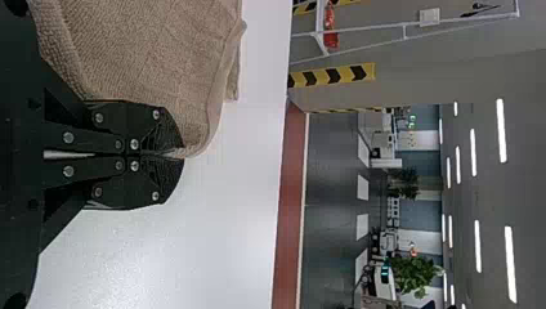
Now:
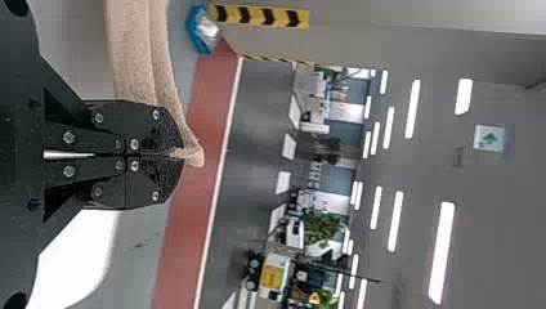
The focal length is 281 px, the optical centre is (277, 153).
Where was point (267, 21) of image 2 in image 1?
[332, 79]
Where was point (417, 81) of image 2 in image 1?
[500, 100]
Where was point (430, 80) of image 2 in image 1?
[515, 98]
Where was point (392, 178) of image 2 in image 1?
[491, 208]
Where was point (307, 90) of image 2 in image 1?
[372, 127]
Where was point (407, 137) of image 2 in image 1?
[501, 161]
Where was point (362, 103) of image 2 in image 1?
[434, 129]
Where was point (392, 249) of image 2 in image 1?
[513, 299]
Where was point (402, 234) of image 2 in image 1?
[522, 280]
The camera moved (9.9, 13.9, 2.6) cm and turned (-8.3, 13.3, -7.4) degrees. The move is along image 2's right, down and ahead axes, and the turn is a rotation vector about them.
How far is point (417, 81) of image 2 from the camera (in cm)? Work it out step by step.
Same point in image 1: (500, 100)
Lens distortion: small
Without the rotation = (500, 100) rotated by (8.3, -13.3, 7.4) degrees = (420, 89)
Parallax in y = 89 - 81 = 8 px, too small to triangulate
Depth by eye ≈ 610.5 cm
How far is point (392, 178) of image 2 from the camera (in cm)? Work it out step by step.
Same point in image 1: (491, 208)
Lens distortion: small
Without the rotation = (491, 208) rotated by (8.3, -13.3, 7.4) degrees = (394, 182)
Parallax in y = 182 - 178 = 4 px, too small to triangulate
Depth by eye ≈ 700.1 cm
